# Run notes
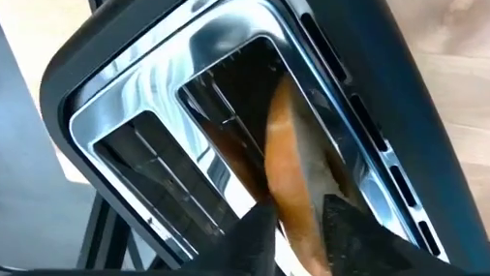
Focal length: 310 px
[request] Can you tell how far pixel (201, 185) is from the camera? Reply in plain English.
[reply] Somewhere near 12.9 cm.
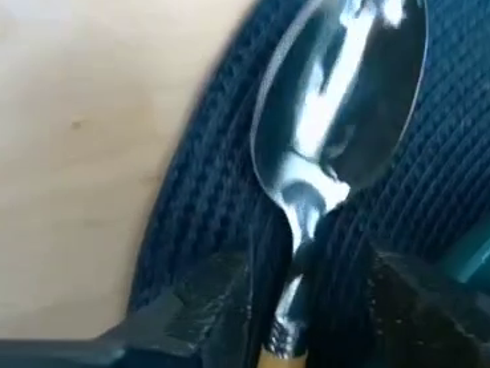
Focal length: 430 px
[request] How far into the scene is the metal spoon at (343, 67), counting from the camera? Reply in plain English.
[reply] The depth is 10.0 cm.
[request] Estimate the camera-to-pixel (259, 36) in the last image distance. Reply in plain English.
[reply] Approximately 10.4 cm.
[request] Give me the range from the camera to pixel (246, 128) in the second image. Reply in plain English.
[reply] Somewhere near 10.7 cm.
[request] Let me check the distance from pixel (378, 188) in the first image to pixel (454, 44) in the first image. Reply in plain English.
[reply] 20.0 cm
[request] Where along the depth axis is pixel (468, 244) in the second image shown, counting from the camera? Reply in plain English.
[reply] The depth is 10.4 cm.
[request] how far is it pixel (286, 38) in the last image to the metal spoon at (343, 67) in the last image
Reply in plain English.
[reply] ~1.5 cm
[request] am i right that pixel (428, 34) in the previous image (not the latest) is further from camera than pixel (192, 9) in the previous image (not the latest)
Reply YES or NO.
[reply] YES
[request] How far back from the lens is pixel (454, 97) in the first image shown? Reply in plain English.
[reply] Depth: 25.2 cm.
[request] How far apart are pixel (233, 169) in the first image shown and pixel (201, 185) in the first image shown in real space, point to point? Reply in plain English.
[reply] It comes to 2.6 cm.
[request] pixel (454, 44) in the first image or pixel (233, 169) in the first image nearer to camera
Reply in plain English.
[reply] Pixel (233, 169) in the first image.
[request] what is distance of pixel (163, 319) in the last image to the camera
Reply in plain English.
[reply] About 6.5 cm.
